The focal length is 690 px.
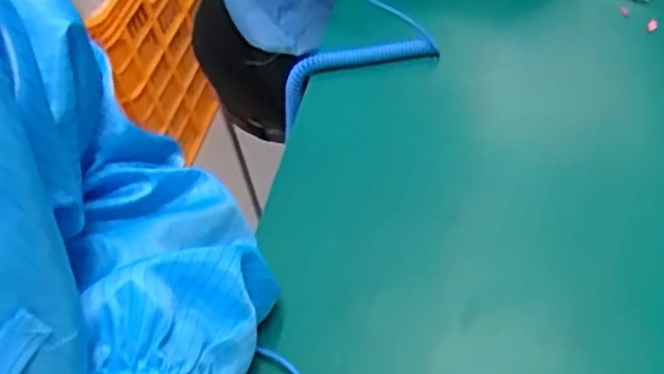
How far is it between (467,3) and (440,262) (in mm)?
243

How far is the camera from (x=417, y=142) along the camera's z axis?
0.585 m

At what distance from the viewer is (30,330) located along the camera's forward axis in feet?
0.810

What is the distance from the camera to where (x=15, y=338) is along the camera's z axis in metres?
0.244

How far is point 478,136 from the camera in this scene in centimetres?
57.6

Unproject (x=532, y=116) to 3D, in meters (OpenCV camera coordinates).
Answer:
(0.169, -0.060, 0.559)

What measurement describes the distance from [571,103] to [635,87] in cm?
5.3

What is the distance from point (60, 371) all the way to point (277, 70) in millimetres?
548

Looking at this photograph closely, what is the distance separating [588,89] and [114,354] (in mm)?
410

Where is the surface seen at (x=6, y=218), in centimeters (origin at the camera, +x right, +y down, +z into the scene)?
(-9.9, 1.1, 23.9)

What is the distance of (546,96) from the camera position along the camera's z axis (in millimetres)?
559

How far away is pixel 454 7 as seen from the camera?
0.630 meters

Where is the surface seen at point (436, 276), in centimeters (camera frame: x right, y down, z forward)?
(8.7, 7.3, 55.2)

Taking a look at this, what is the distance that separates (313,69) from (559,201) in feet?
0.684

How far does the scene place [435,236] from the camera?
0.565 m

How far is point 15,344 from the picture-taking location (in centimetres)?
24.4

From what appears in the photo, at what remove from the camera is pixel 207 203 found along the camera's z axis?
391mm
